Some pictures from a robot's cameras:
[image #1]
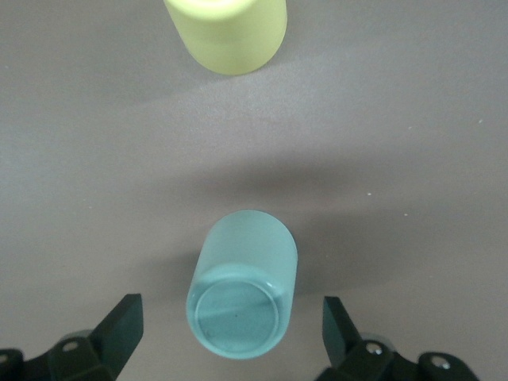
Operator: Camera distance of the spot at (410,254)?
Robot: Estimated at 23.4cm.
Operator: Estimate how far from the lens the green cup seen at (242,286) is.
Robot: It's 15.5cm away.
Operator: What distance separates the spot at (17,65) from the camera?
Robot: Depth: 22.7cm.
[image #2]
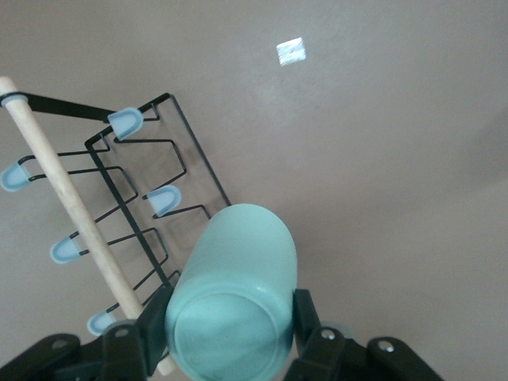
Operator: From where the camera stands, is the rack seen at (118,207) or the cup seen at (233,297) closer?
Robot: It's the cup.
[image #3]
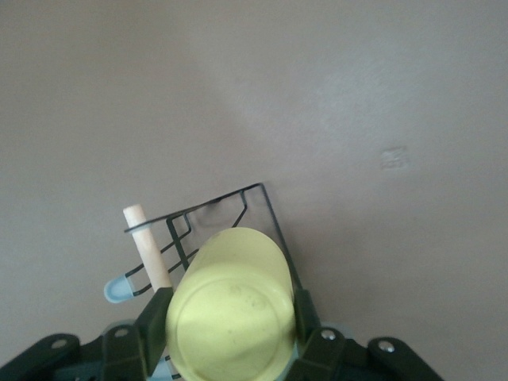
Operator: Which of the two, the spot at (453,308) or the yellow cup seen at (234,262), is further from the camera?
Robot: The spot at (453,308) is further away.
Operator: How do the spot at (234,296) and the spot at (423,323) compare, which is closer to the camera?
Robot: The spot at (234,296).
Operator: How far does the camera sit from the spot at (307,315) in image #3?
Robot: Roughly 12.8cm from the viewpoint.
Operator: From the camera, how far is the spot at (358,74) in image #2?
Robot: Estimated at 35.3cm.
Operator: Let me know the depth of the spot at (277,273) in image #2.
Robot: It's 13.9cm away.
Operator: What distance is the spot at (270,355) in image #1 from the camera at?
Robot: 25.8cm from the camera.
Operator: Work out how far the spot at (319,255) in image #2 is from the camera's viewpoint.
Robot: The depth is 39.0cm.
